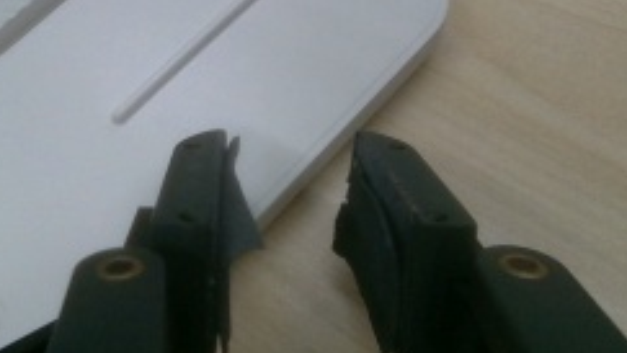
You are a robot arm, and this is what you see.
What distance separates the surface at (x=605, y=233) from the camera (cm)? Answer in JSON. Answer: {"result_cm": 12.5}
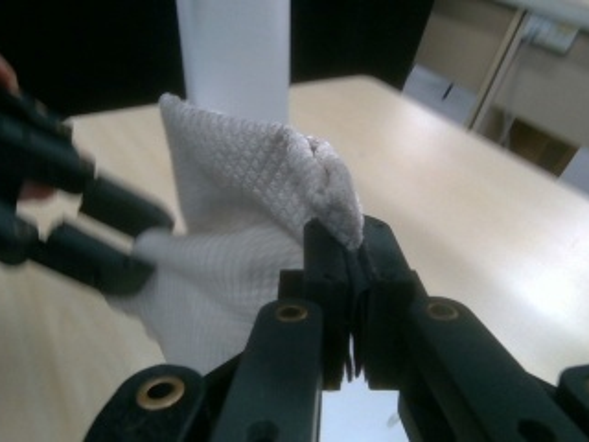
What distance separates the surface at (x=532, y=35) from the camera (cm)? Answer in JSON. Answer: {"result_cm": 143.5}
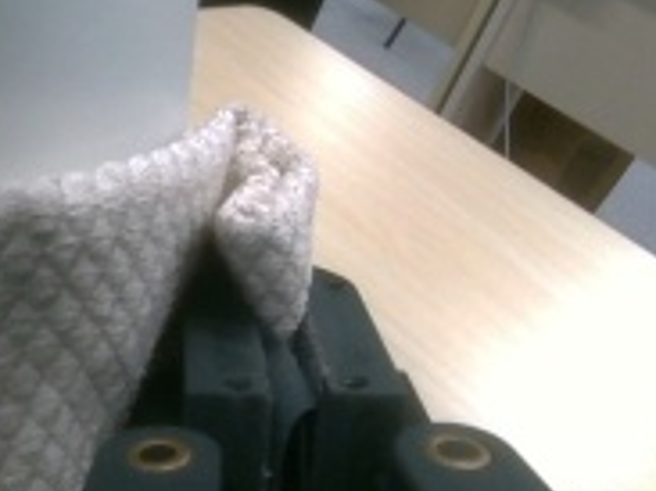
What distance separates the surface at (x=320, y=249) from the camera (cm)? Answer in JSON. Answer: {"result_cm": 38.9}
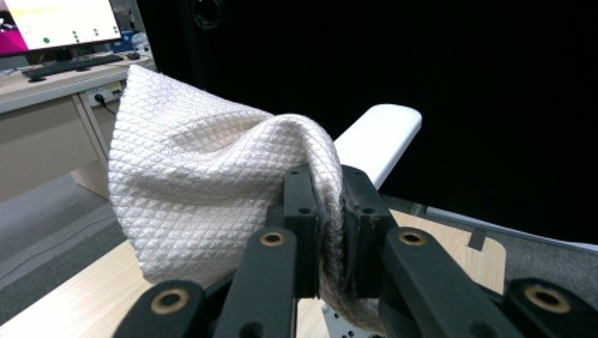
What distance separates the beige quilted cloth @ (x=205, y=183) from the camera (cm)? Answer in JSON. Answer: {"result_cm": 9.7}
